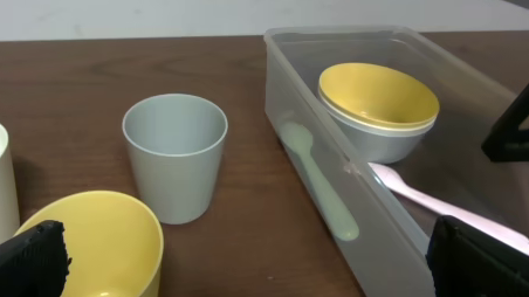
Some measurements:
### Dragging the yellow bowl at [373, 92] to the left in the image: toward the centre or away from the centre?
Toward the centre.

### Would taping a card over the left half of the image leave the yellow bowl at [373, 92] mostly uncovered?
Yes.

